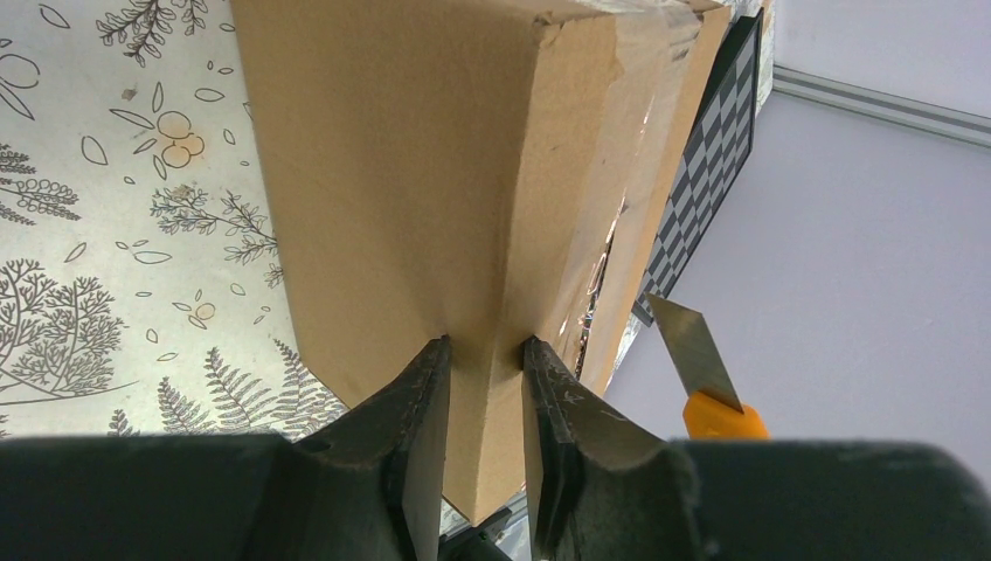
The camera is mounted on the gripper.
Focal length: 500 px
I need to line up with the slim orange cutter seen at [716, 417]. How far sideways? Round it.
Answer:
right: 6 centimeters
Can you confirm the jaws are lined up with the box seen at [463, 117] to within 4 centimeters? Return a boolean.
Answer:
false
